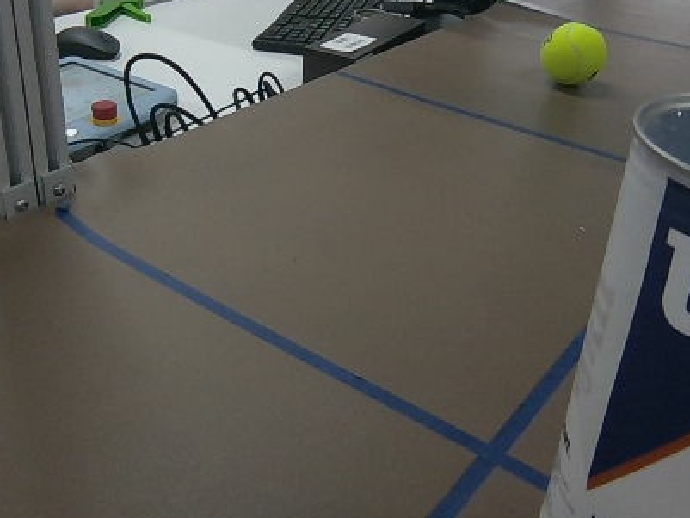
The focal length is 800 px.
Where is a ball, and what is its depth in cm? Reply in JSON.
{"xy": [575, 50], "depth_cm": 85.1}
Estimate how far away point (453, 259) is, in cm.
56.0
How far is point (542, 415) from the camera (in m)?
0.426
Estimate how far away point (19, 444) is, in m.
0.395
